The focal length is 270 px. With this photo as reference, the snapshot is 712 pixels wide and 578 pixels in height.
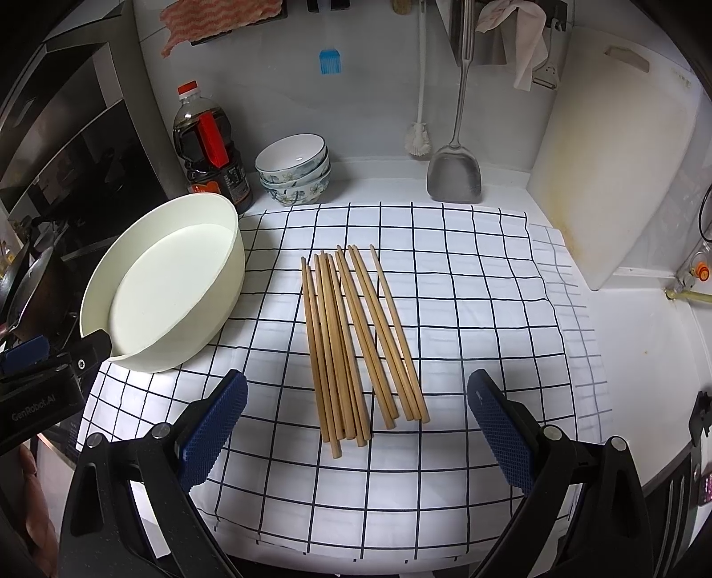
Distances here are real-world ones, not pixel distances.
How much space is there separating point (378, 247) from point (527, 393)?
0.869 ft

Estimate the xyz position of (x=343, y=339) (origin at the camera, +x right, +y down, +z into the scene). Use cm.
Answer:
(-1.5, 3.8, 29.5)

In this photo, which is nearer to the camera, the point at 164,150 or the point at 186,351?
the point at 186,351

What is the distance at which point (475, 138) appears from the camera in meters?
0.40

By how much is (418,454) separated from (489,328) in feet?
0.54

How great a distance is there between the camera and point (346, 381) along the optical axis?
267mm

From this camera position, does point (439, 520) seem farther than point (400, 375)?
No

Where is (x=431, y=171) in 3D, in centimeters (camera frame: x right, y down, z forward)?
(11.6, -20.9, 38.6)

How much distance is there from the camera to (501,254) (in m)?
0.36

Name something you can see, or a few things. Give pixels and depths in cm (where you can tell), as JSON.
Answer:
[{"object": "dark grid", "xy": [467, 311], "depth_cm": 30.8}, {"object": "dark sauce bottle", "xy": [213, 151], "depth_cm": 33.1}, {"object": "white bench", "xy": [623, 356]}]

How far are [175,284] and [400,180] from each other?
423mm

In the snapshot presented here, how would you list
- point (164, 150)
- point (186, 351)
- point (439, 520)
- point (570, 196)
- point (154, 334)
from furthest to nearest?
point (164, 150) → point (570, 196) → point (154, 334) → point (186, 351) → point (439, 520)

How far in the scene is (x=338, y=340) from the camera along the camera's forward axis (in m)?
0.29

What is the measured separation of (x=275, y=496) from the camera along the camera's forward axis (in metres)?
0.20

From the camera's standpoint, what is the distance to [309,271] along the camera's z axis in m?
0.35

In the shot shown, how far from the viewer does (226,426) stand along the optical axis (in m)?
0.09

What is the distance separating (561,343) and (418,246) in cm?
23.5

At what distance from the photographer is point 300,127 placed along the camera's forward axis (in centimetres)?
40.0
